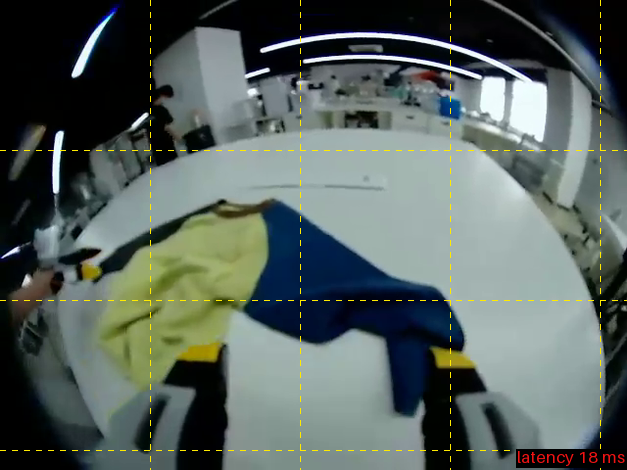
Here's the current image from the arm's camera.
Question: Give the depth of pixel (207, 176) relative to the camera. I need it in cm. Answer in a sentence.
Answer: Its depth is about 57.0 centimeters.

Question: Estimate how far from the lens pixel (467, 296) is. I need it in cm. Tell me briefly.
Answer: 18.7 centimeters or so.

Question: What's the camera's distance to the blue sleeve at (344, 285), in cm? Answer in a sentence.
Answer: That's 19.0 centimeters.

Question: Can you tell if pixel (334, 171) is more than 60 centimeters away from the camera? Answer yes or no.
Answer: No

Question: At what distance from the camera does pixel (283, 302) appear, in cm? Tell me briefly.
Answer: About 19.8 centimeters from the camera.

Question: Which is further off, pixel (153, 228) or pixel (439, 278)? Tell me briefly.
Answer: pixel (153, 228)

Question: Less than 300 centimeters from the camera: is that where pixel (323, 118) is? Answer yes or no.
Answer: Yes

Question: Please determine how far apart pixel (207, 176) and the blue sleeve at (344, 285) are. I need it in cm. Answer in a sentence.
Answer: That's roughly 62.0 centimeters.

